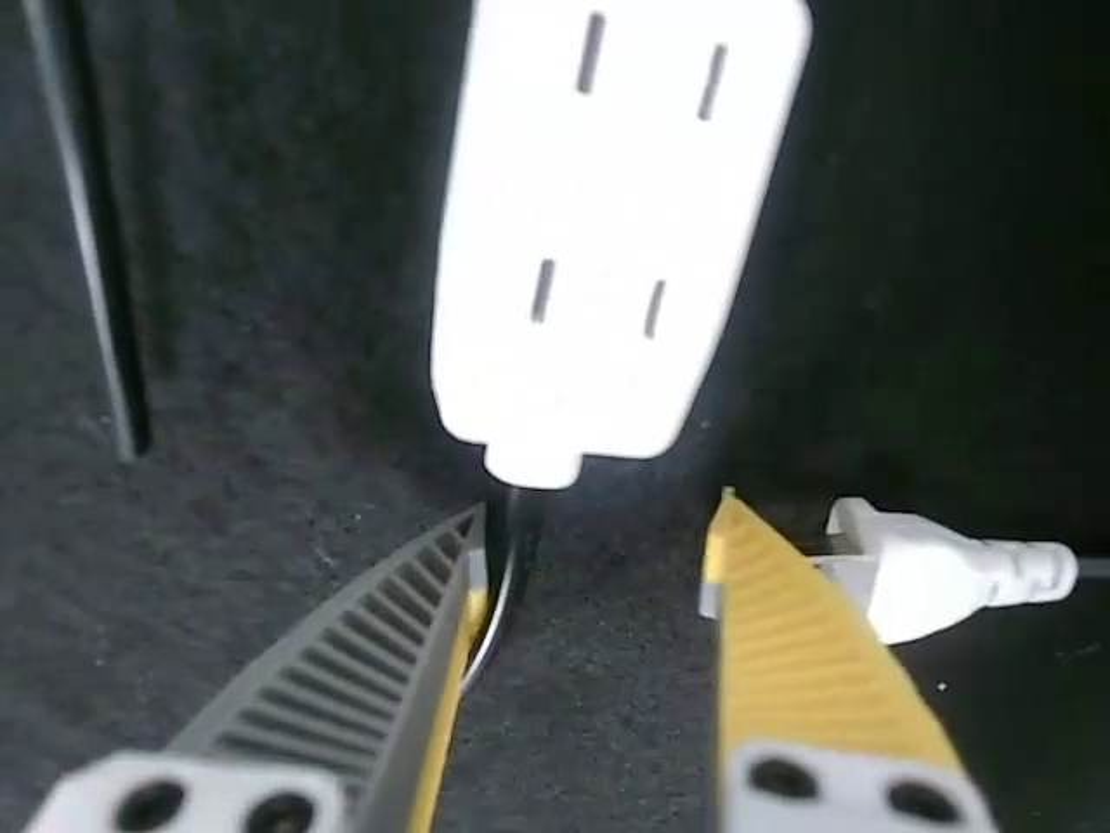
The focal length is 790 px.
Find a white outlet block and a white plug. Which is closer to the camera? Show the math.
White outlet block: pixel (616, 228), depth ≈ 8.0 cm
White plug: pixel (946, 575), depth ≈ 11.9 cm
Depths: 8.0 < 11.9
Answer: white outlet block
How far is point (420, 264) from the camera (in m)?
0.10
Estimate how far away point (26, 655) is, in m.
0.13
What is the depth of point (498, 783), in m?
0.15
